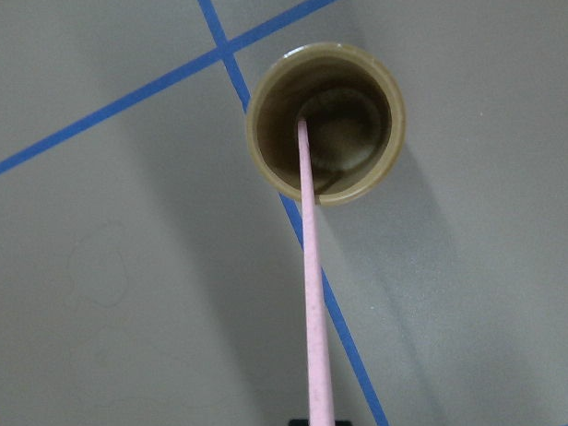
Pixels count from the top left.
[request] Tell me the distance from the camera to the surface at (558,16).
[reply] 29.5 cm
[request] Estimate the distance from the camera to the surface at (7,42).
[reply] 37.6 cm
[request] How far off is the surface at (11,107) from whoever took this picture?
[reply] 38.7 cm
[request] What's the camera's distance to the surface at (11,201)?
[reply] 40.6 cm
[request] How far away does the surface at (109,137) sit from the point where this was shot?
[reply] 37.6 cm
